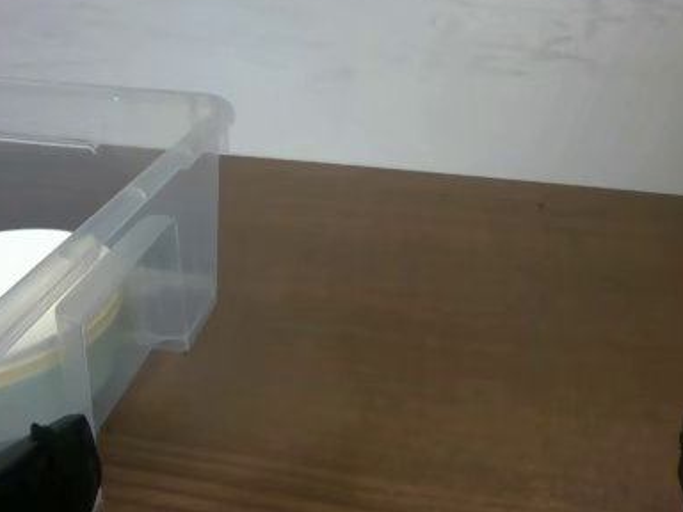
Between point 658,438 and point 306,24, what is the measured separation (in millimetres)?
456

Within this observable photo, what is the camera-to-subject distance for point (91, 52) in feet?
1.981

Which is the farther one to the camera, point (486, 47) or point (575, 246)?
point (486, 47)

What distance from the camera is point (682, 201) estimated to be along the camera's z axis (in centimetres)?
56.7

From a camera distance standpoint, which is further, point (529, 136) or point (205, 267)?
point (529, 136)

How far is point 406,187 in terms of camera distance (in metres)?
0.574

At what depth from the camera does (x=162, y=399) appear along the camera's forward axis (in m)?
0.331

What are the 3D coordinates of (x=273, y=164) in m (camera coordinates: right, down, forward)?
(-0.071, -0.097, 0.610)

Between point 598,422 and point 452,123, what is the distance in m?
0.347

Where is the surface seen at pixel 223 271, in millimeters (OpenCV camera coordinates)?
(-88, 11, 441)

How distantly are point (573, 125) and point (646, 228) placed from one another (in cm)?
12.5

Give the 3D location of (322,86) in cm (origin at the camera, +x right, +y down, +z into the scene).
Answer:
(-1.8, -17.3, 58.2)

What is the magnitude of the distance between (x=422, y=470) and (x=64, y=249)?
0.646 feet

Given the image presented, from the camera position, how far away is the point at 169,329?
0.349 meters

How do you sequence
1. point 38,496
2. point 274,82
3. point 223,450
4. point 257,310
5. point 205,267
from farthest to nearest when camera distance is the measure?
point 274,82, point 257,310, point 205,267, point 223,450, point 38,496

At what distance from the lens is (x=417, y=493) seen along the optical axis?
0.929 feet

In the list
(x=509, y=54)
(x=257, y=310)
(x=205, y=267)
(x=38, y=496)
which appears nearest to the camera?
(x=38, y=496)

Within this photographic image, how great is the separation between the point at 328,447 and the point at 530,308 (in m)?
0.189

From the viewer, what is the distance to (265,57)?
1.893ft

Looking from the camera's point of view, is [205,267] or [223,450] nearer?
[223,450]

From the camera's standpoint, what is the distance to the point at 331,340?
37.7 cm

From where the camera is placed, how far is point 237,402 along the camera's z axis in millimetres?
331

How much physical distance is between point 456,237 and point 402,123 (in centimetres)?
15.7
